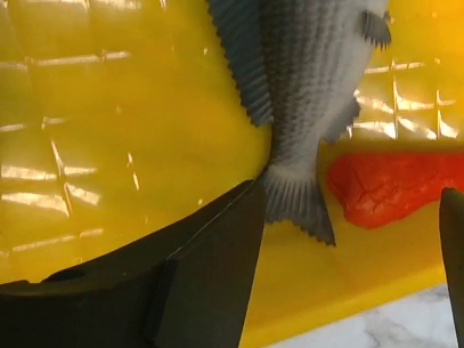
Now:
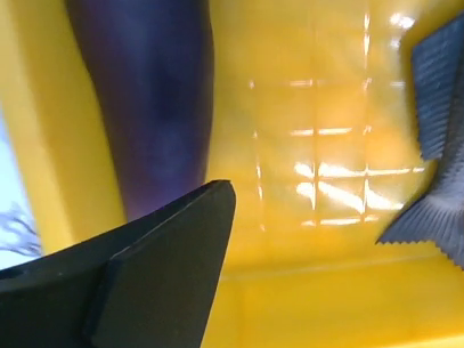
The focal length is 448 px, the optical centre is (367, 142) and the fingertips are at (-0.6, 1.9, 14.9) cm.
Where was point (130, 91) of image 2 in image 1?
out of view
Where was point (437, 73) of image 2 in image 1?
[241, 24]
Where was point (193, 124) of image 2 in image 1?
out of view
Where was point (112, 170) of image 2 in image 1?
out of view
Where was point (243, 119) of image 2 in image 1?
[24, 107]
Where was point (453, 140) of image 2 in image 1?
[277, 96]
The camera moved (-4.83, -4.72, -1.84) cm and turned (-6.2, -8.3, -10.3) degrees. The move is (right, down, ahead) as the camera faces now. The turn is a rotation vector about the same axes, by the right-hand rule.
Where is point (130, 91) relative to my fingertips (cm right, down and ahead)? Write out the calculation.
In image 1: out of view, so can't triangulate
Depth ≈ 15.8 cm
Right of the camera = (x - centre x) * depth / focal length = (130 - 367) * 15.8 / 448 = -8.4 cm
Down from the camera = (y - centre y) * depth / focal length = (91 - 142) * 15.8 / 448 = -1.8 cm
From the fingertips = (right, down, depth) - fingertips = (-8.4, -1.8, 15.8) - (-0.6, 1.9, 14.9) = (-7.8, -3.7, 0.9) cm
Between the fingers? no
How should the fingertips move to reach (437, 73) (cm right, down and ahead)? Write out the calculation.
In image 1: (241, 24)
Lens distortion: small
Corrected for the turn = (241, 24) rotated by (6.2, 8.3, 10.3) degrees = (333, -41)
Disparity in y = -41 - 73 = -114 px
Pixels from centre = -41 - 142 = -183 px
Depth = (focal length * move down - pixels from centre * move ahead) / disparity = (448 * (-4.72) - (-183) * (-1.84)) / (-114) = (-2114.56 - 336.72) / (-114) = -2451.28 / (-114) = 21.5 cm
Right of the camera = (x - centre x) * depth / focal length = (437 - 367) * 21.5 / 448 = 3.4 cm
Down from the camera = (y - centre y) * depth / focal length = (73 - 142) * 21.5 / 448 = -3.3 cm
From the fingertips = (right, down, depth) - fingertips = (3.4, -3.3, 21.5) - (-0.6, 1.9, 14.9) = (4.0, -5.2, 6.6) cm
Between the fingers? no
